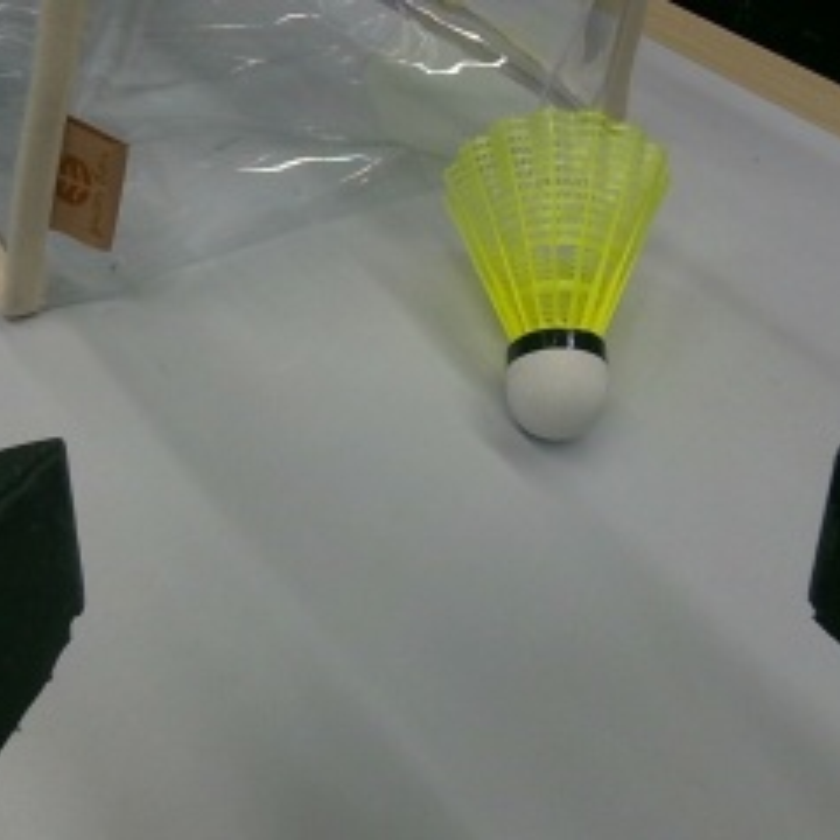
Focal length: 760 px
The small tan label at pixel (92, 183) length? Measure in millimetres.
29
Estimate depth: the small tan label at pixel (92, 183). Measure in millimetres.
199
